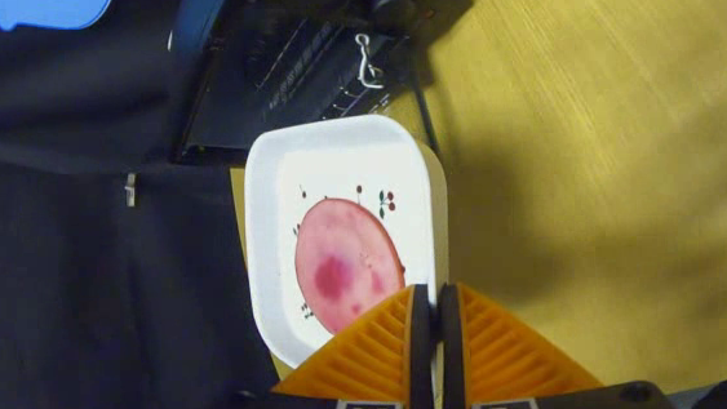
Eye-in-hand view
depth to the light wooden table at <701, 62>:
6.8 in
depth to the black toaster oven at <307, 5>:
10.0 in
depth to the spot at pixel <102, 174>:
42.9 in
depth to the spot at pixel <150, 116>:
41.4 in
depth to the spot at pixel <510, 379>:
3.6 in
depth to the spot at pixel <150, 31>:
31.7 in
